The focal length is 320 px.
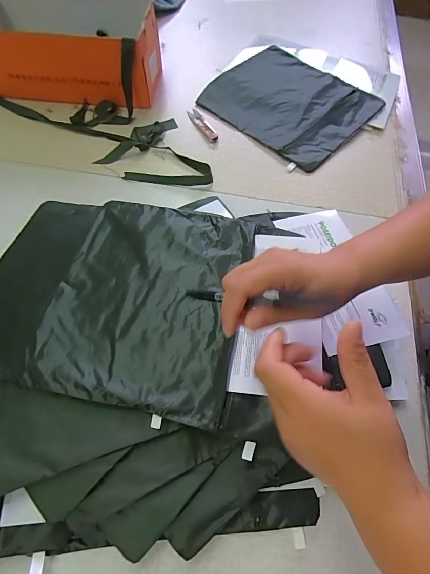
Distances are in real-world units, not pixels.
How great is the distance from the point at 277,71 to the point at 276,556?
83.5cm

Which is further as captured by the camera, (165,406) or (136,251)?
(136,251)

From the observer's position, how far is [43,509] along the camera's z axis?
30.4cm

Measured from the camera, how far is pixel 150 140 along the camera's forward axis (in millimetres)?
584

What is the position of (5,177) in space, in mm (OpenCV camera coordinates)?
(-334, -174, 536)

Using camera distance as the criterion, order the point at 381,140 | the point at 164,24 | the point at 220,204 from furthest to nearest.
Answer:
the point at 164,24
the point at 381,140
the point at 220,204

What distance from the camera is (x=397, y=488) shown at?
0.190 meters

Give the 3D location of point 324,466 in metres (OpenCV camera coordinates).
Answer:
(0.073, 0.120, 0.212)

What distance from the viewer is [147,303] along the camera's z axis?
39.2 centimetres

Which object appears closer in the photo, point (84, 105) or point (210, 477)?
point (210, 477)

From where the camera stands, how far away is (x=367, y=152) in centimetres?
61.2

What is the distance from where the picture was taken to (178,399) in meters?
0.338

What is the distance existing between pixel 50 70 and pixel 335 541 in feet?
2.573

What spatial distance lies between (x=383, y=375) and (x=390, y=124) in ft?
1.768

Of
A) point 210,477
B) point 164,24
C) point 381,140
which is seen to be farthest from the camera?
point 164,24

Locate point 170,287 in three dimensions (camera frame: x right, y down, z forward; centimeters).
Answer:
(-5.4, 0.1, 40.2)

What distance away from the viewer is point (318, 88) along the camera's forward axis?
691mm

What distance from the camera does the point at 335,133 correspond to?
618 millimetres

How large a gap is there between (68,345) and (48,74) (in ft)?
1.639

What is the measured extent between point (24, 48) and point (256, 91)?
410mm

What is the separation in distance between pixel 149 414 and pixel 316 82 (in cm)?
73.1

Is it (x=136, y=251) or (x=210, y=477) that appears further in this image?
(x=136, y=251)

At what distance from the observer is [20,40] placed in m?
0.532
